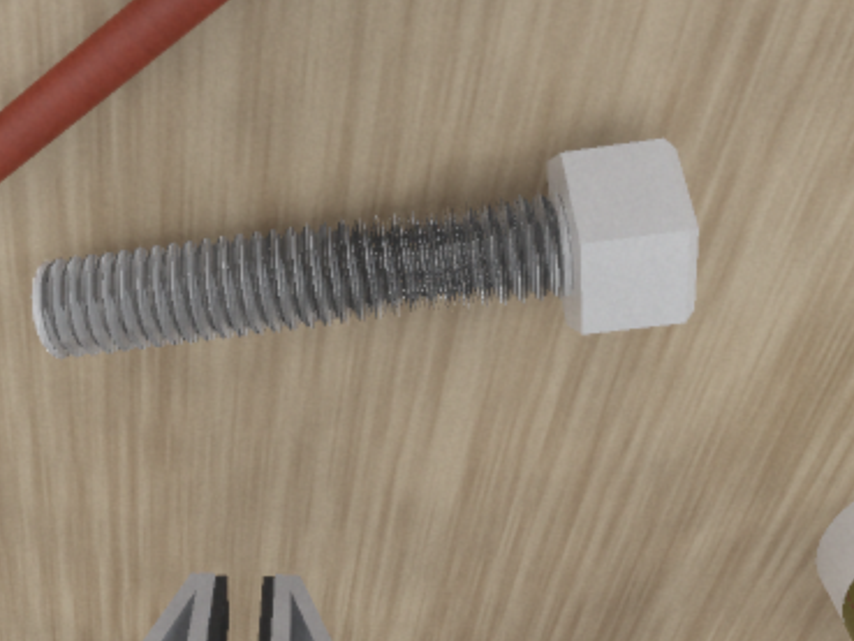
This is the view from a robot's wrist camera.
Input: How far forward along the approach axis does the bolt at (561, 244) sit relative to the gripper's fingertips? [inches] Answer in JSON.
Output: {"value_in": 0.9}
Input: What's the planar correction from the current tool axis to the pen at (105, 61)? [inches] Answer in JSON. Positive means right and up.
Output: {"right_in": -1.0, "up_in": 3.4}
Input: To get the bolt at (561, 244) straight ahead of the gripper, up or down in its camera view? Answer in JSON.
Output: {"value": "up"}
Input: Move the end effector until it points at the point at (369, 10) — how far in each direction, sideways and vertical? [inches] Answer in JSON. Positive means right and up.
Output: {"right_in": 0.8, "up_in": 3.7}
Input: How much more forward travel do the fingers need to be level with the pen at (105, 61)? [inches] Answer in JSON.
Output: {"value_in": 1.4}
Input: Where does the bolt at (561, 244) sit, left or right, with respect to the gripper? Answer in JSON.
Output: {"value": "right"}
